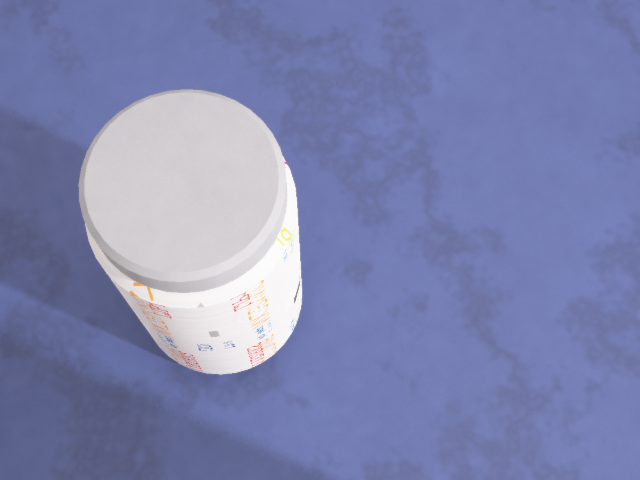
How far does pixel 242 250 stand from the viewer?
0.257m

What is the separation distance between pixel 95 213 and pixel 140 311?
0.156ft

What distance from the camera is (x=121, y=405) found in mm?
367

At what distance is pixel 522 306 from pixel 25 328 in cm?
19.5

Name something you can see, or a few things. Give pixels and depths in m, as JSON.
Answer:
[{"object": "jar", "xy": [197, 227], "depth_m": 0.259}]

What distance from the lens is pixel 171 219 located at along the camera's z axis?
26.0 cm

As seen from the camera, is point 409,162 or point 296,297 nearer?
point 296,297

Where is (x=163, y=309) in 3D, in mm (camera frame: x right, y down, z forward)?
(-45, 20, 277)

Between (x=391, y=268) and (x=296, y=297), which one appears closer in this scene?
(x=296, y=297)

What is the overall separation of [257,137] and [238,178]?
0.013 meters

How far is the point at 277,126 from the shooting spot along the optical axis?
1.328 ft

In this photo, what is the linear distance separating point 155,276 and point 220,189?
0.029 meters

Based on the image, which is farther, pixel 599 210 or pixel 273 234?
pixel 599 210

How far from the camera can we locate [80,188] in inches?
10.40

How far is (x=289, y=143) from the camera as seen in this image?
1.320 ft

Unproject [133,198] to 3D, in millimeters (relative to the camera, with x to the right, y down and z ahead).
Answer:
(-51, -11, 262)

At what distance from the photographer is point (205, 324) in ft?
0.956

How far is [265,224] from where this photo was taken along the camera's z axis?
0.259m
